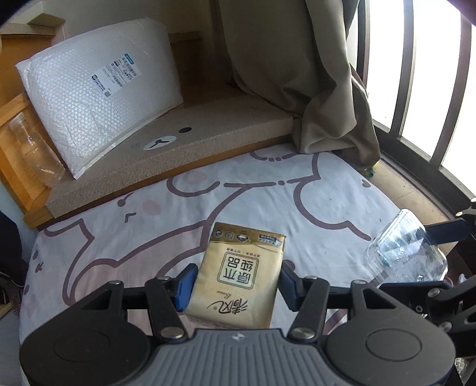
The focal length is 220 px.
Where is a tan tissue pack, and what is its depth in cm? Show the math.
Location: (235, 287)
Edges: (199, 269), (277, 285)
Size in the image = sqrt((277 - 199)^2 + (285 - 269)^2) = 80 px
Real size: about 4.8 cm
Distance = focal length * real size / size in the image = 220 * 4.8 / 80 = 13.2 cm
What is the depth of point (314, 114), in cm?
43.6
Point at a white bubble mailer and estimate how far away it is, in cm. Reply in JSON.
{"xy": [100, 85], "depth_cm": 35.5}
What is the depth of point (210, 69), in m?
0.724
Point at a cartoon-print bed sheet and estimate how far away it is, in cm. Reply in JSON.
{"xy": [327, 210], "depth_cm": 33.1}
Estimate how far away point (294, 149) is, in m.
0.462
